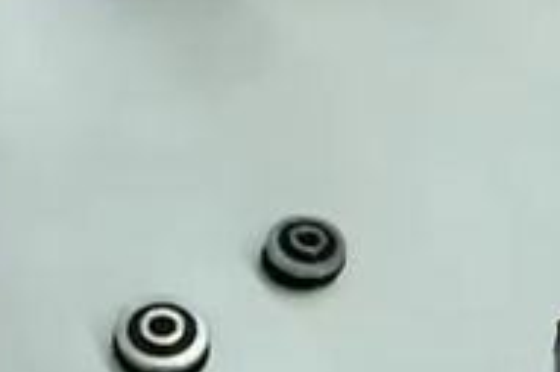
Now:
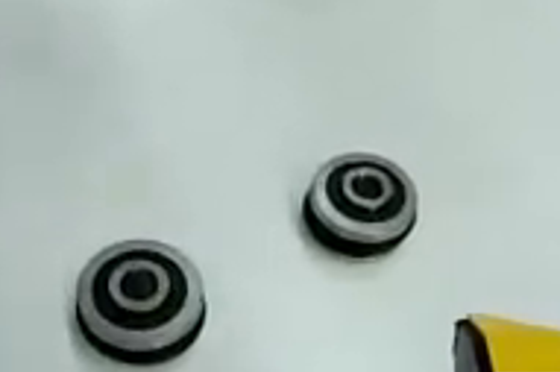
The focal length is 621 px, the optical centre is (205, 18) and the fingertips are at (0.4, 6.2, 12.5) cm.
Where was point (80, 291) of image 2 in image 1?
[116, 333]
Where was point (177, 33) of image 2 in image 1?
[126, 131]
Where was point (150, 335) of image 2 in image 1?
[175, 361]
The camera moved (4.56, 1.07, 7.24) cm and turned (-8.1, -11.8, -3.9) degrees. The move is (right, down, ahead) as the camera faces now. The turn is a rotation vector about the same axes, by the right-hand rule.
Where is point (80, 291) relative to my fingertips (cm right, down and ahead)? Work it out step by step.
Match in image 1: (116, 333)
Lens distortion: large, but it has little effect on this depth
Corrected for the turn = (116, 333) rotated by (8.1, 11.8, 3.9) degrees = (229, 225)
Disparity in x = 229 - 80 = 149 px
Pixels from centre = 229 - 205 = 24 px
Depth = (focal length × move right - pixels from centre × move ahead) / disparity = (621 × 4.56 - 24 × 7.24) / 149 = (2831.76 - 173.76) / 149 = 2658 / 149 = 17.8 cm
Right of the camera ≈ -3.9 cm
Down from the camera ≈ 8.6 cm
Offset = (right, down, depth) - fingertips = (-3.9, 8.6, 17.8) - (0.4, 6.2, 12.5) = (-4.3, 2.4, 5.3) cm
Is that point where the fingertips would close? no
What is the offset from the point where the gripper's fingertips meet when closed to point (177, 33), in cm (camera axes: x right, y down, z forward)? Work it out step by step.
Match in image 1: (126, 131)
Lens distortion: small
Corrected for the turn = (126, 131) rotated by (8.1, 11.8, 3.9) degrees = (250, 40)
Disparity in x = 250 - 177 = 73 px
Pixels from centre = 250 - 205 = 45 px
Depth = (focal length × move right - pixels from centre × move ahead) / disparity = (621 × 4.56 - 45 × 7.24) / 73 = (2831.76 - 325.8) / 73 = 2505.96 / 73 = 34.3 cm
Right of the camera = (x - centre x) × depth / focal length = (177 - 205) × 34.3 / 621 = -1.5 cm
Down from the camera = (y - centre y) × depth / focal length = (33 - 18) × 34.3 / 621 = 0.8 cm
Offset = (right, down, depth) - fingertips = (-1.5, 0.8, 34.3) - (0.4, 6.2, 12.5) = (-1.9, -5.4, 21.8) cm
Is that point where the fingertips would close? no
